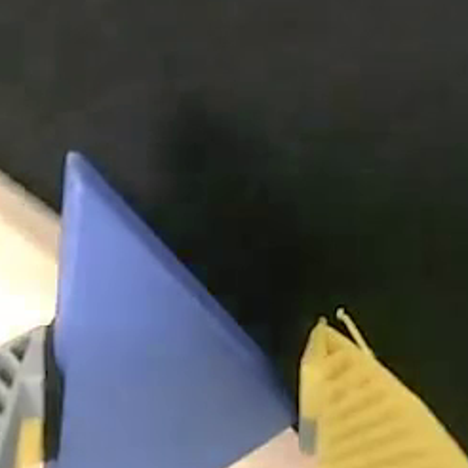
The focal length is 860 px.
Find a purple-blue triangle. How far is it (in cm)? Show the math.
Location: (174, 394)
Opposite edges: (59, 368), (277, 382)
Size in pixels = sqrt((277 - 59)^2 + (382 - 368)^2) = 218 px
Physical size: about 3.1 cm
Depth = focal length * physical size / size in pixels = 860 * 3.1 / 218 = 12.2 cm
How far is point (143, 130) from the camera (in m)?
0.117
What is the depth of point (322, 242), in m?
0.124
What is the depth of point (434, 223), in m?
0.120
